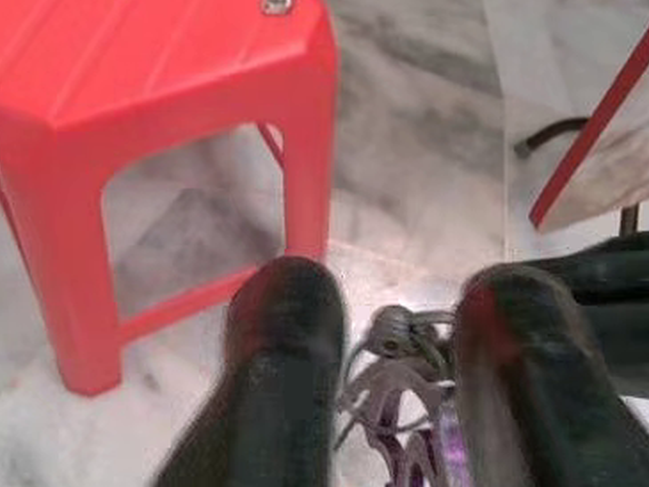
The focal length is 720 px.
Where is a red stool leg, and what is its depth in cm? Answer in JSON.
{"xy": [59, 223], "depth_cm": 55.5}
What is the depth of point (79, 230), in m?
0.574
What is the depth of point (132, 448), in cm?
81.8
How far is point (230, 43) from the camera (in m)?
0.526
